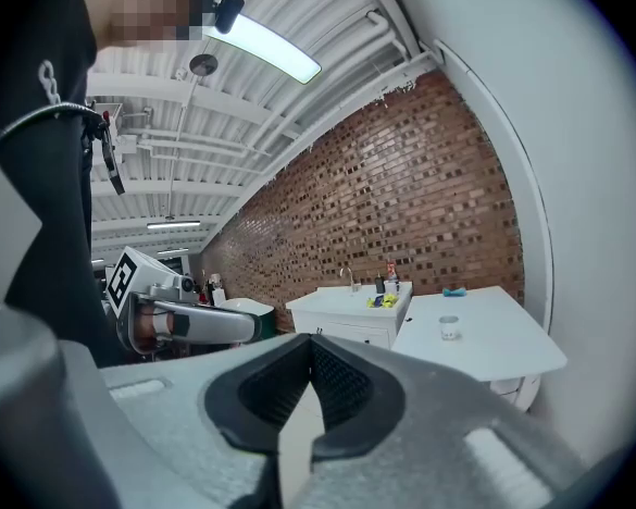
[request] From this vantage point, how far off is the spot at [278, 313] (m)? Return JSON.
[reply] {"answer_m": 2.50}
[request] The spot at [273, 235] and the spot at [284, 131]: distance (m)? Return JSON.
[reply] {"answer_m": 1.43}
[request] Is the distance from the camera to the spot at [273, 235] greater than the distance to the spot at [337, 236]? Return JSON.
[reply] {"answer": true}
